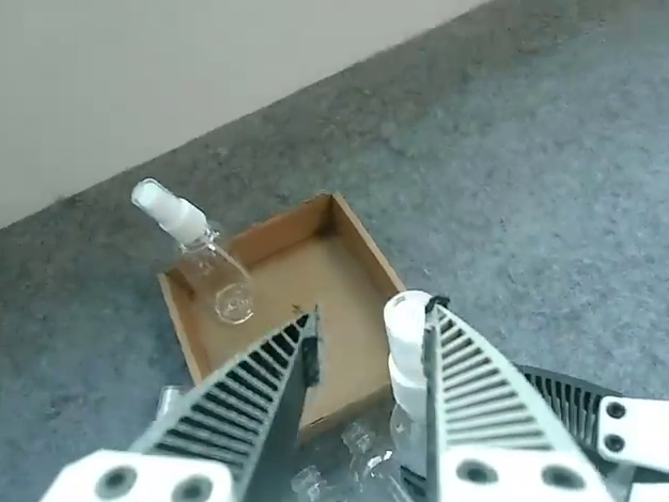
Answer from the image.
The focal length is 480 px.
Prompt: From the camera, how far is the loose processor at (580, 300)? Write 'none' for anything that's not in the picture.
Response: none

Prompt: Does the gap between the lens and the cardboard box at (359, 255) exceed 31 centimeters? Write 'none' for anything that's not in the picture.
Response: Yep.

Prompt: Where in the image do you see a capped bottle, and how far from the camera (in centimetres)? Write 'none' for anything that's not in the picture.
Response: (211, 266), 32.0 centimeters

